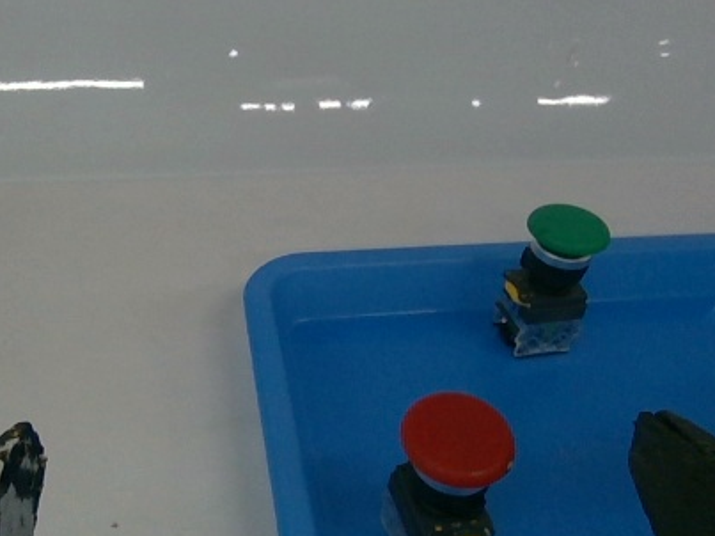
Suppose someone at the camera is told the red button at column 456, row 442 is leftward of the green button at column 572, row 231. Were they told the truth? Answer: yes
If we keep only the pixel columns to the right of the green button at column 572, row 231's center, is the red button at column 456, row 442's center kept? Answer: no
If you covered the right half of this photo with your hand, would most of the shallow blue tray at column 710, row 329 still be visible? Answer: no
